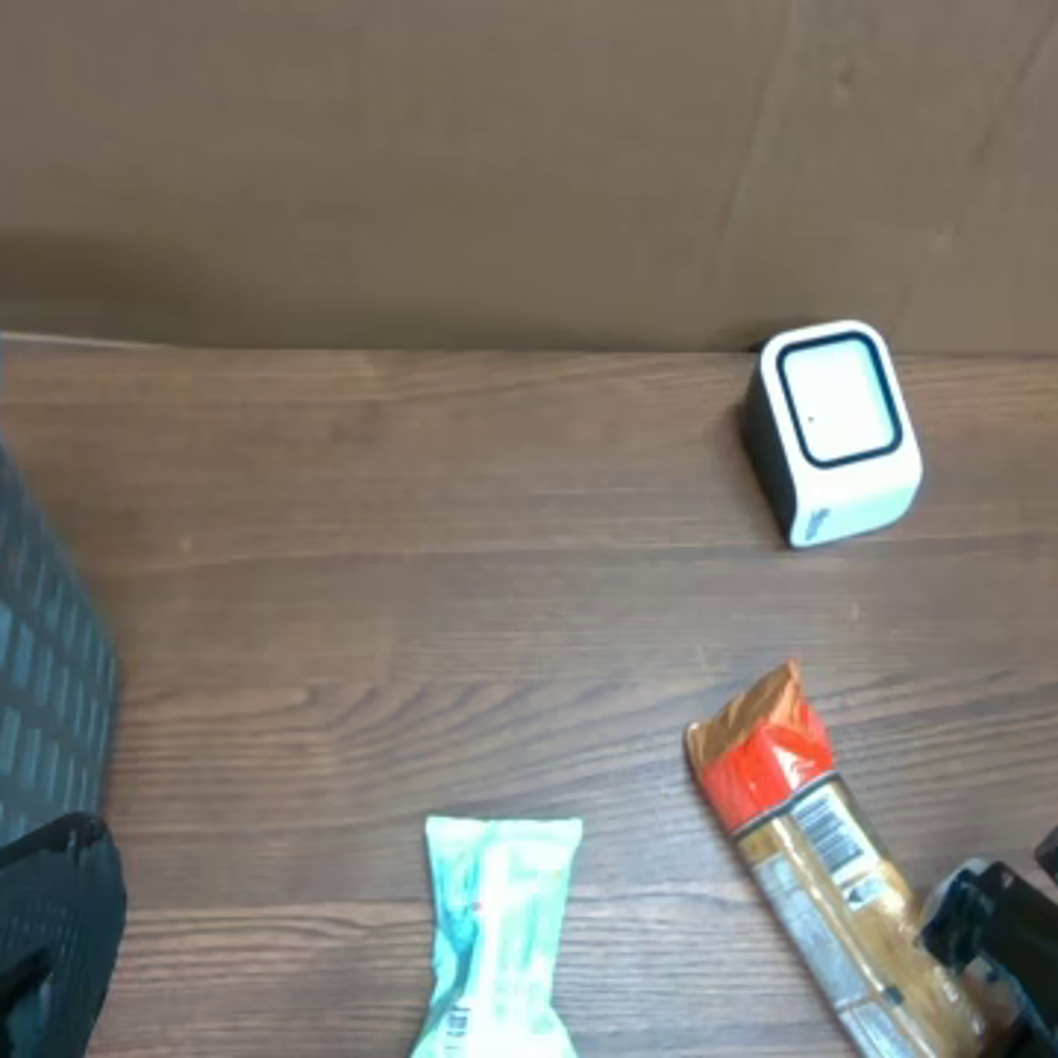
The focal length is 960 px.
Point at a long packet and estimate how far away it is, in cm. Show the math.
Pixel: (839, 897)
Endpoints: (776, 915), (885, 856)
Size in pixels = √((885 − 776)² + (915 − 856)²) = 124 px
Actual size ≈ 6.8 cm
Distance from the camera = focal length × actual size / size in pixels = 960 × 6.8 / 124 = 52.6 cm
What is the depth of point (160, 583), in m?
0.592
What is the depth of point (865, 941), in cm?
48.9
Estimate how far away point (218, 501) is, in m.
0.624
